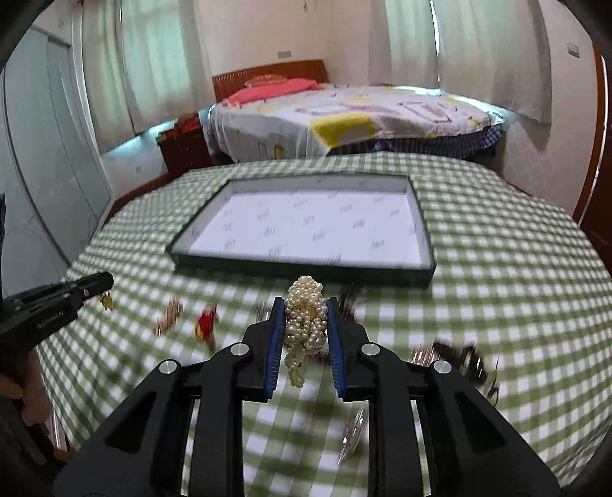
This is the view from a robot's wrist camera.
The point at (145, 174) or the shallow tray at pixel (302, 226), which one's closer? Answer: Should be the shallow tray at pixel (302, 226).
Looking at this photo, would you say the point at (193, 89) is nearer to the camera than the point at (132, 285)? Write 1 for yes and 0 for no. Answer: 0
Based on this photo, what's the distance between the point at (145, 174) and the shallow tray at pixel (302, 226)? Answer: About 256.4 cm, straight-line.
Distance, the point at (193, 89) to the point at (305, 338)? Answer: Straight line: 260.3 cm.
